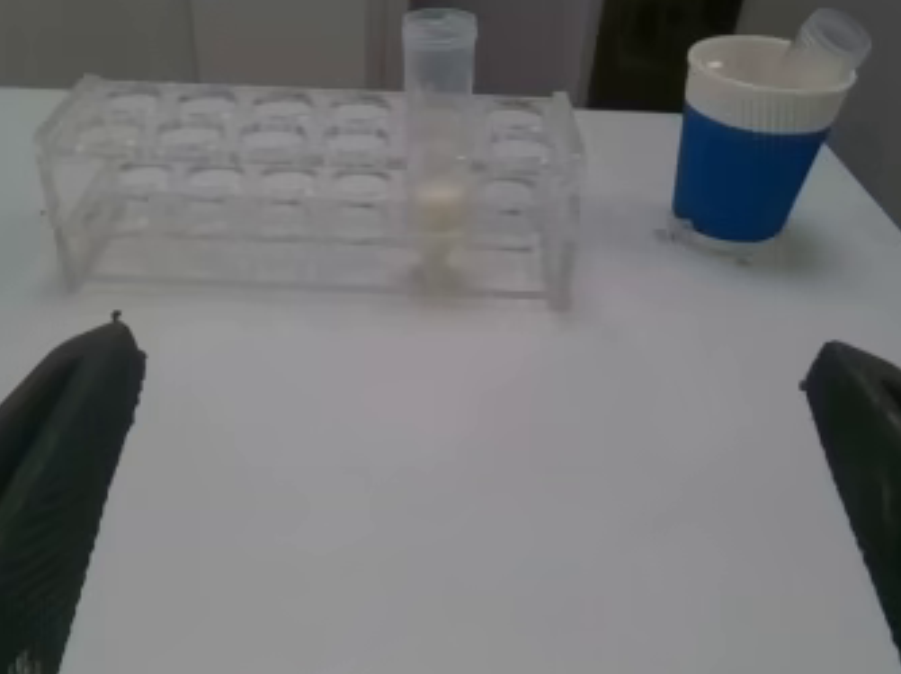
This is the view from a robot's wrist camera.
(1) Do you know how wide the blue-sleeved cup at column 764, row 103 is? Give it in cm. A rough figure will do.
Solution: 6 cm
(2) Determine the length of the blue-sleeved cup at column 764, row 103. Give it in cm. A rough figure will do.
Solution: 10 cm
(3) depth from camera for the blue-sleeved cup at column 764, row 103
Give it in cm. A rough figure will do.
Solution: 40 cm
